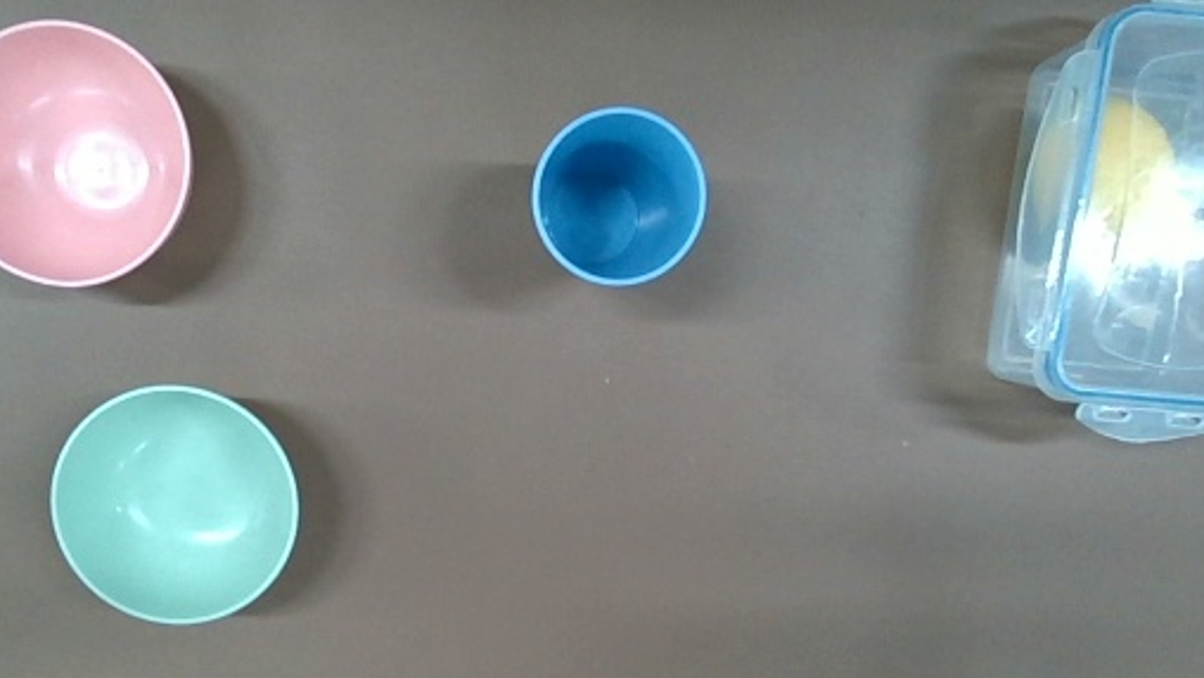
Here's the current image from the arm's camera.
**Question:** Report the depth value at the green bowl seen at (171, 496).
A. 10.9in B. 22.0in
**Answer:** B. 22.0in

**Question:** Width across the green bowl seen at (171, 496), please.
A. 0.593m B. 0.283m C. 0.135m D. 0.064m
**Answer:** C. 0.135m

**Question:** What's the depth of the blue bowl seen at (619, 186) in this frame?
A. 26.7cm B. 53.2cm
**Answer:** B. 53.2cm

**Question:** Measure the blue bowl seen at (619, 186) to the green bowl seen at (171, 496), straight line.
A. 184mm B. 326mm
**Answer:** B. 326mm

